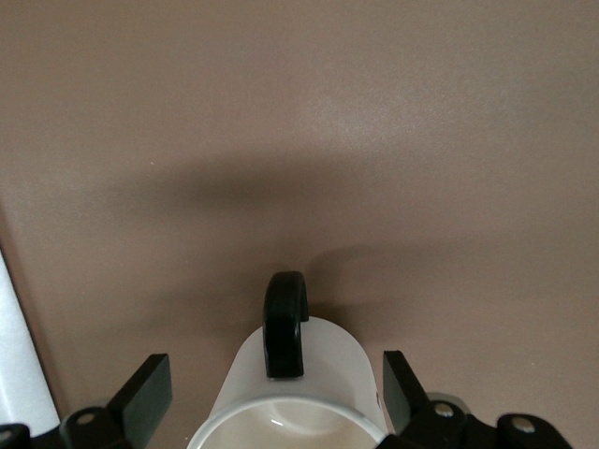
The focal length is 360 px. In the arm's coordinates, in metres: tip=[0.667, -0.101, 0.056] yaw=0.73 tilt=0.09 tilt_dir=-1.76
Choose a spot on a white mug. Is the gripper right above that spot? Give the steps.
White mug: at (313, 398)
Going straight down, the gripper lands at: (277, 357)
Offset right in the image ~ 0.016 m
Offset up in the image ~ -0.008 m
Image right, in the arm's axes = (cos(yaw), sin(yaw)) = (cos(0.73), sin(0.73)) = (0.745, 0.667)
Image up, in the arm's axes = (-sin(yaw), cos(yaw)) = (-0.667, 0.745)
Move = offset right * image right + offset up * image up = 0.016 * (0.745, 0.667) + (-0.008) * (-0.667, 0.745) = (0.017, 0.005) m
Target = tip + move = (0.667, -0.101) + (0.017, 0.005) = (0.684, -0.096) m
Distance to move = sqrt(0.017**2 + 0.005**2) = 0.018 m
Lined up (within 0.02 m)? 0.018 < 0.02, so yes
